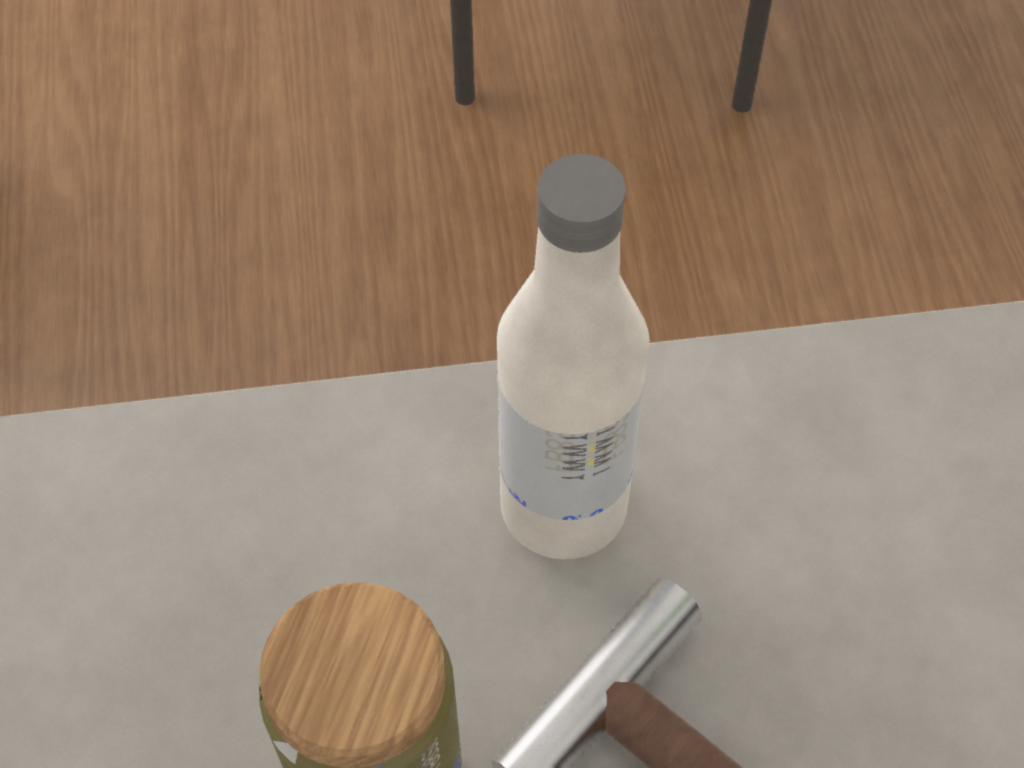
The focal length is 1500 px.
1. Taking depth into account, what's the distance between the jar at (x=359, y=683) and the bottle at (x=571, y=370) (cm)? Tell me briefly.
Just about 14.2 cm.
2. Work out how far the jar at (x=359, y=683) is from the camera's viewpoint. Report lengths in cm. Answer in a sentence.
The jar at (x=359, y=683) sits about 50.9 cm away.
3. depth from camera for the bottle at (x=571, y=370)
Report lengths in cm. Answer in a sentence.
It's about 56.6 cm away.
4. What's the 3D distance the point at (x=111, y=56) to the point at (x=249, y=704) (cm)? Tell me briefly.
Somewhere around 163.7 cm.
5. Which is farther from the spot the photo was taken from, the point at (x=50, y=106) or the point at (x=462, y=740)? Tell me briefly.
The point at (x=50, y=106).
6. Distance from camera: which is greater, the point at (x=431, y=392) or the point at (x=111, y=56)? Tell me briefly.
Looks like the point at (x=111, y=56).
